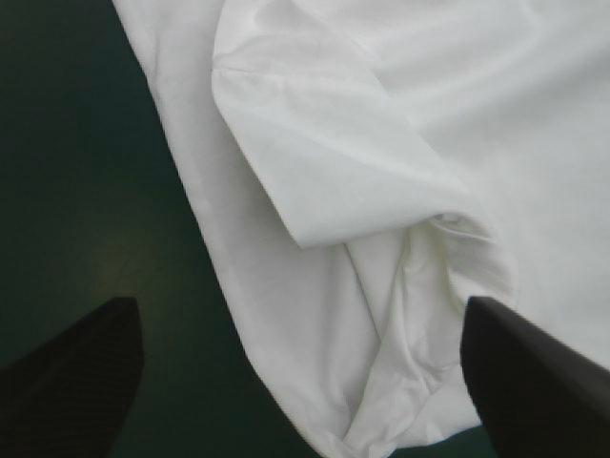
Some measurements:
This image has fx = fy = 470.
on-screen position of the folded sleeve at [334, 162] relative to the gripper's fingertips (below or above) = Above.
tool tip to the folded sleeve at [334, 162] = 11.4 centimetres.
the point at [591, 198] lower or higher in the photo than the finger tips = Higher.
